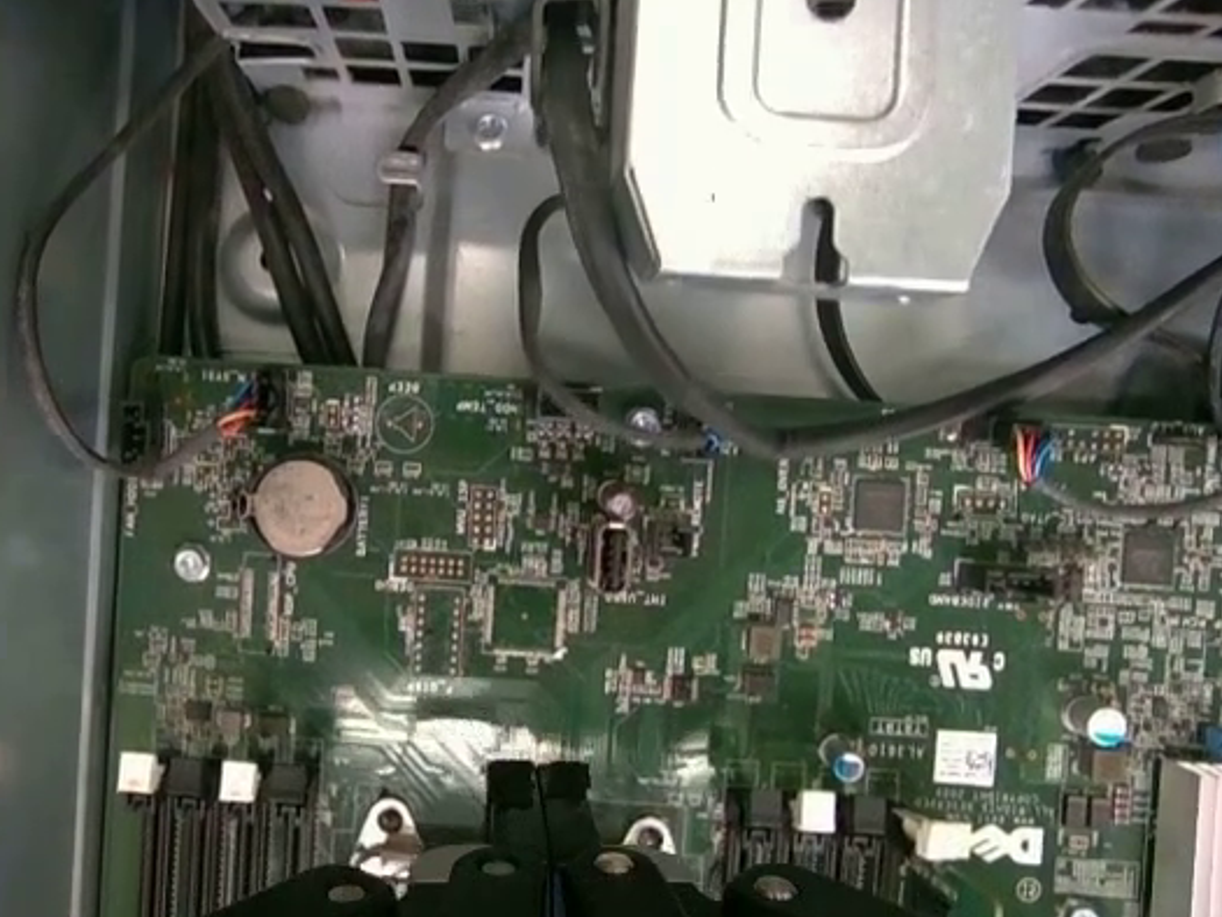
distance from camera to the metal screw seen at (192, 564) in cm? 19.7
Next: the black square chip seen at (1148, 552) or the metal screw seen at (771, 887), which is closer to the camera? metal screw
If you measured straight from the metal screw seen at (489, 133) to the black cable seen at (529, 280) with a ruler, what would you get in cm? 3.6
